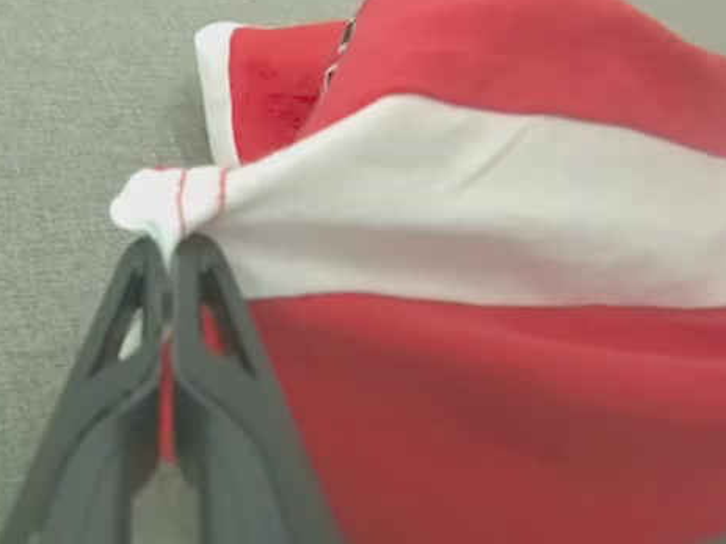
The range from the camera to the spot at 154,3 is 31.7 cm.
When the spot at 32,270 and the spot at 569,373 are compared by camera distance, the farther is the spot at 32,270.
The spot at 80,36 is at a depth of 27.4 cm.
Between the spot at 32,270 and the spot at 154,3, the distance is 17.6 cm.
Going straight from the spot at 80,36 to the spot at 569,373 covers 21.6 cm.
